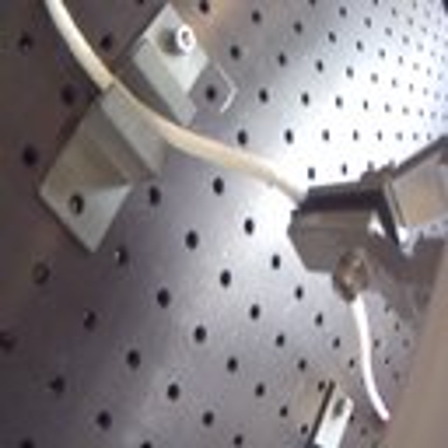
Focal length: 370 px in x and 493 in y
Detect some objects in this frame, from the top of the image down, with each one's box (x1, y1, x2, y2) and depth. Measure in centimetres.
- white cable: [46, 0, 304, 203], 13.8 cm
- metal bracket: [38, 4, 210, 252], 13.3 cm
- metal screw: [175, 24, 196, 56], 16.0 cm
- metal bracket: [308, 382, 354, 448], 23.3 cm

